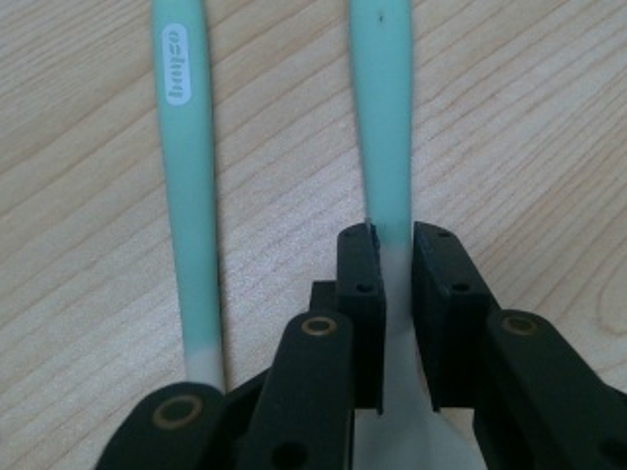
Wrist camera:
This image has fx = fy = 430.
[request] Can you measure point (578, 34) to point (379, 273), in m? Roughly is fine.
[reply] About 0.10 m apart.
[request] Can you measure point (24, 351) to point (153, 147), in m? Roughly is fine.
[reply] About 0.06 m apart.
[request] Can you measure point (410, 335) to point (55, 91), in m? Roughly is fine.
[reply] About 0.12 m apart.
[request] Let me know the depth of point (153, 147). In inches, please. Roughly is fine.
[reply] Its depth is about 5 in.
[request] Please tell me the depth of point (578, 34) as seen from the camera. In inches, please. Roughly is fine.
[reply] Around 5 in.
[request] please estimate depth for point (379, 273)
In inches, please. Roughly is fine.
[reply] It's 3 in away.
